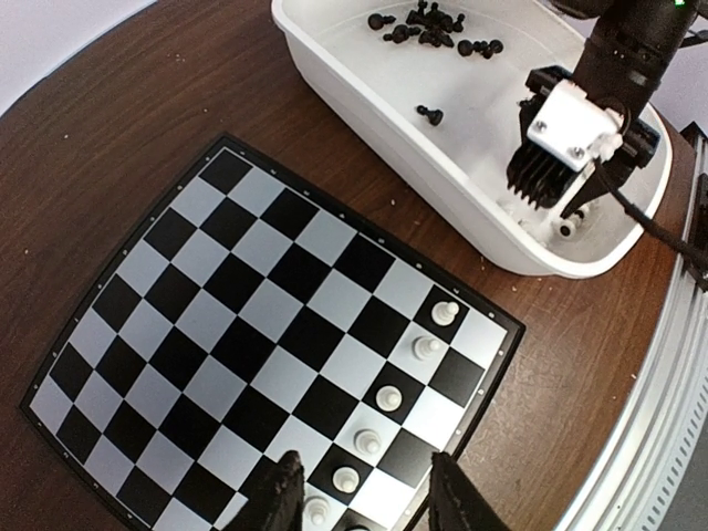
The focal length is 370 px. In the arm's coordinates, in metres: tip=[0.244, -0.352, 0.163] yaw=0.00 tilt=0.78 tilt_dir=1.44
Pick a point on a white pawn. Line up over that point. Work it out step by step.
White pawn: pixel (426, 347)
Going straight down, the gripper lands at: (338, 434)
Gap right in the picture ≈ 0.054 m
Gap up in the picture ≈ 0.055 m
Picture right, in the arm's axes = (cos(yaw), sin(yaw)) = (cos(0.00), sin(0.00)) = (1.000, 0.000)
Picture up, in the arm's axes = (-sin(yaw), cos(yaw)) = (0.000, 1.000)
Move = gap right × picture right + gap up × picture up = 0.054 × (1.000, 0.000) + 0.055 × (0.000, 1.000) = (0.054, 0.055) m
Goal = tip + move = (0.244, -0.352) + (0.054, 0.055) = (0.298, -0.297) m
Distance to move = √(0.054² + 0.055²) = 0.077 m
Lined up before moving (within 0.02 m)? 0.077 ≥ 0.02, so no
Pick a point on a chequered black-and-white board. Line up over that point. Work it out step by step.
Chequered black-and-white board: pixel (241, 332)
Going straight down, the gripper lands at: (338, 434)
Gap right in the picture ≈ -0.064 m
Gap up in the picture ≈ 0.062 m
Picture right, in the arm's axes = (cos(yaw), sin(yaw)) = (cos(0.00), sin(0.00)) = (1.000, 0.000)
Picture up, in the arm's axes = (-sin(yaw), cos(yaw)) = (0.000, 1.000)
Move = gap right × picture right + gap up × picture up = -0.064 × (1.000, 0.000) + 0.062 × (0.000, 1.000) = (-0.064, 0.062) m
Goal = tip + move = (0.244, -0.352) + (-0.064, 0.062) = (0.180, -0.290) m
Distance to move = √((-0.064)² + 0.062²) = 0.089 m
Lined up before moving (within 0.02 m)? 0.089 ≥ 0.02, so no
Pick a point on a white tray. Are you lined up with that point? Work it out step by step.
White tray: pixel (335, 43)
Going straight down, the gripper lands at: (338, 434)
Gap right in the picture ≈ -0.017 m
Gap up in the picture ≈ 0.359 m
Picture right, in the arm's axes = (cos(yaw), sin(yaw)) = (cos(0.00), sin(0.00)) = (1.000, 0.000)
Picture up, in the arm's axes = (-sin(yaw), cos(yaw)) = (0.000, 1.000)
Move = gap right × picture right + gap up × picture up = -0.017 × (1.000, 0.000) + 0.359 × (0.000, 1.000) = (-0.017, 0.359) m
Goal = tip + move = (0.244, -0.352) + (-0.017, 0.359) = (0.227, 0.007) m
Distance to move = √((-0.017)² + 0.359²) = 0.359 m
Lined up (within 0.02 m)? 0.359 ≥ 0.02, so no
